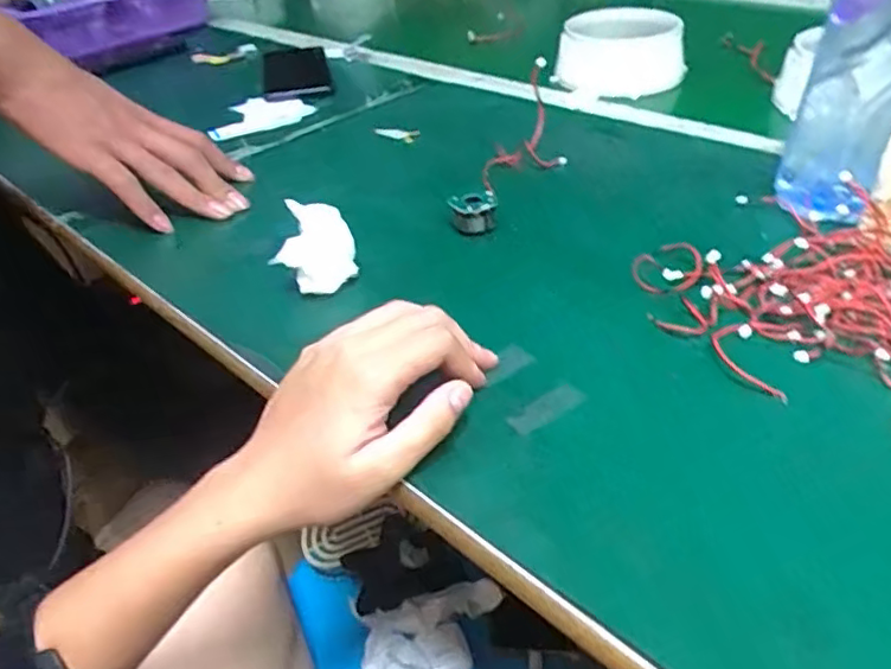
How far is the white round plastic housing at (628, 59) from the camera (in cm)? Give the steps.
Edges: (554, 67), (687, 67)
True size ≈ 12.8 cm
Size in pixels = 687 − 554 = 133 px
Focal length ≈ 680 px
Depth = focal length × true size / size in pixels = 680 × 12.8 / 133 = 65.4 cm
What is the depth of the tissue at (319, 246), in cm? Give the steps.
Edges: (313, 203), (313, 295)
True size ≈ 5.6 cm
Size in pixels = 295 − 203 = 92 px
Depth = focal length × true size / size in pixels = 680 × 5.6 / 92 = 41.4 cm
